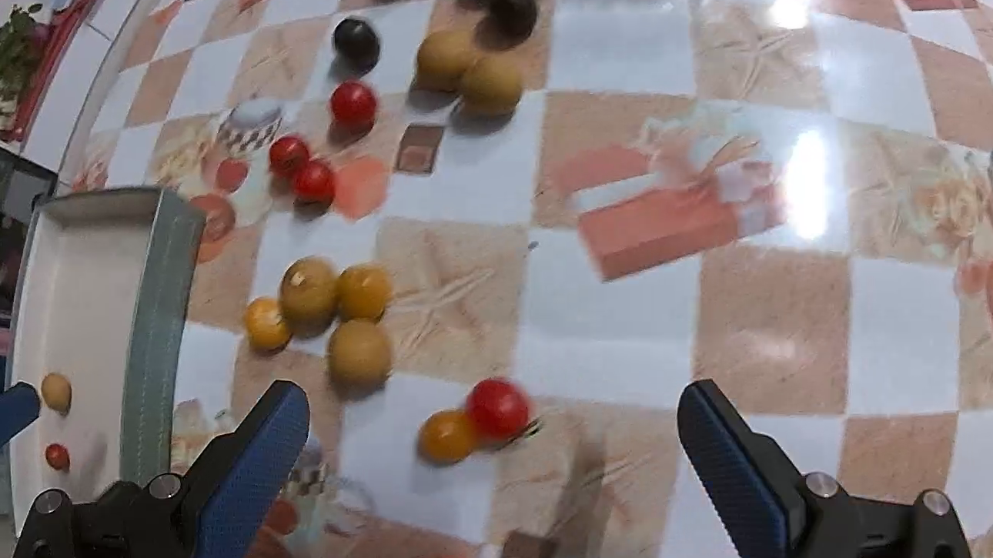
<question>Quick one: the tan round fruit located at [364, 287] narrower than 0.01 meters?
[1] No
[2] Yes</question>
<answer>[1] No</answer>
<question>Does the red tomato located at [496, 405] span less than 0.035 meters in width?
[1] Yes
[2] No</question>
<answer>[1] Yes</answer>
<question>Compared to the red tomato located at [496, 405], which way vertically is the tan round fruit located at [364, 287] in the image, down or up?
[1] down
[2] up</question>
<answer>[2] up</answer>
